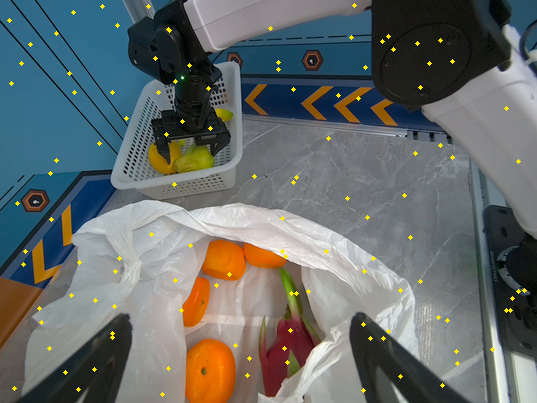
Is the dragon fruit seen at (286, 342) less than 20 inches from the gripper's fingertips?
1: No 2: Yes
2
